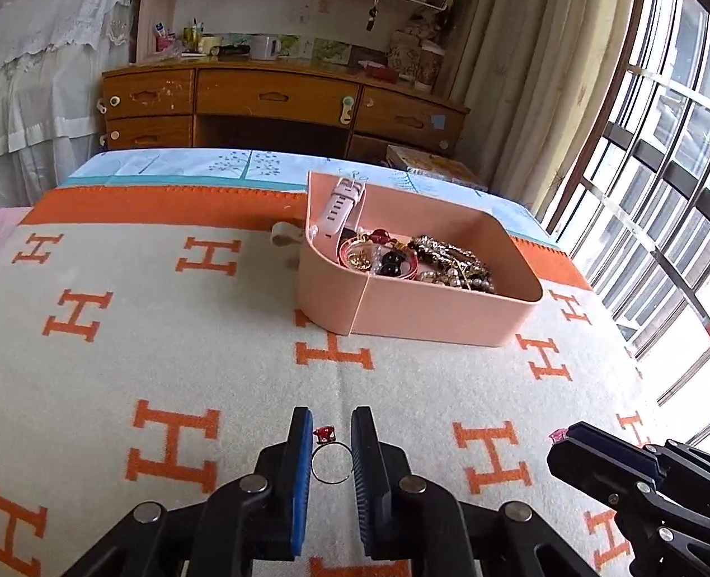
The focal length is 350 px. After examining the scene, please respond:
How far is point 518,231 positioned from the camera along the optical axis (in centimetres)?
42.3

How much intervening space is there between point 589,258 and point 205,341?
0.987 m

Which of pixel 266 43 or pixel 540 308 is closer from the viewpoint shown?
pixel 540 308

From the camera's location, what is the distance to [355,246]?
0.264 meters

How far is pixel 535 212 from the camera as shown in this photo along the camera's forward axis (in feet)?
2.248

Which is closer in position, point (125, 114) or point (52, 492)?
point (52, 492)

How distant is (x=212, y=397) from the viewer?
159 millimetres

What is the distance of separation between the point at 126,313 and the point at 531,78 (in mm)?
966

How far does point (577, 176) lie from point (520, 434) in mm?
894

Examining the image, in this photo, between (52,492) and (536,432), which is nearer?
(52,492)

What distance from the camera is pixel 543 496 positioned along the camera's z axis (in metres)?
0.154

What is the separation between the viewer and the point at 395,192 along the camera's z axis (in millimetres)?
290

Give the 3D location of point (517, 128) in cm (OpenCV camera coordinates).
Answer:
(42.4, -42.3, 75.7)

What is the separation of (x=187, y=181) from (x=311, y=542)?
0.344 m

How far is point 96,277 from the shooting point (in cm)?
19.9

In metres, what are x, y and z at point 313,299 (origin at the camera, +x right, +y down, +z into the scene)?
(-0.025, 0.006, 0.205)

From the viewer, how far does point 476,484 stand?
15.4 centimetres
